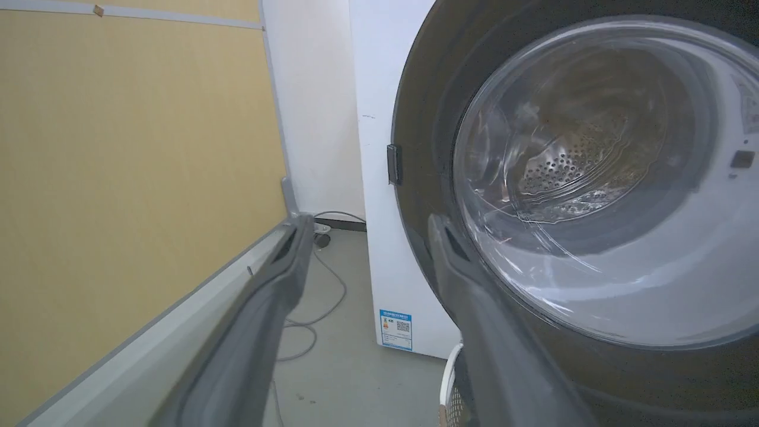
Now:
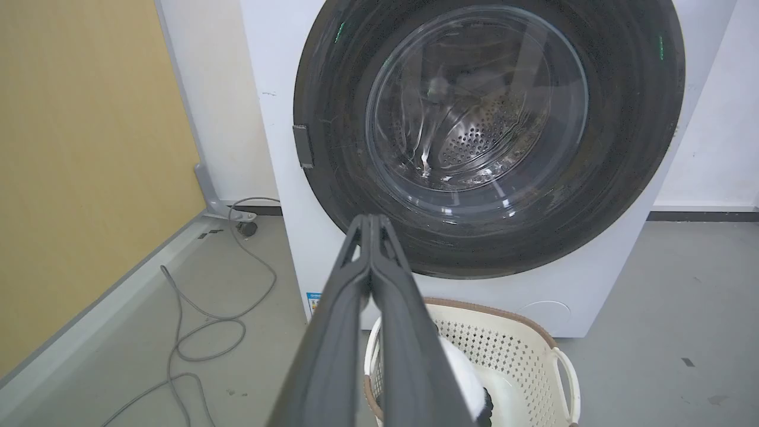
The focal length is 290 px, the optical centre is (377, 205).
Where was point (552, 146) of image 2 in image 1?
[661, 175]
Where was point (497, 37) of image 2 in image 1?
[601, 60]
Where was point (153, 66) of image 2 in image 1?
[256, 92]
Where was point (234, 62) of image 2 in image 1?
[323, 88]
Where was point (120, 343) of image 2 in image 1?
[207, 333]
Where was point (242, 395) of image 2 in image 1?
[310, 401]
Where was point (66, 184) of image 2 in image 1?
[182, 190]
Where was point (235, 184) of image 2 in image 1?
[314, 197]
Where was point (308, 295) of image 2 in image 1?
[381, 312]
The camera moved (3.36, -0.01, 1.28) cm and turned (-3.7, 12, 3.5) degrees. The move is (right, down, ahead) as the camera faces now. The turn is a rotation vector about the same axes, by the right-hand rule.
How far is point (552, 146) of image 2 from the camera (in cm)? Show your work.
In image 1: (661, 175)
Lens distortion: too large to triangulate
Depth by eye ~ 44.0 cm
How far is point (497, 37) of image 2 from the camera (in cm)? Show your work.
In image 1: (601, 60)
Lens distortion: too large to triangulate
Depth by eye ~ 36.5 cm
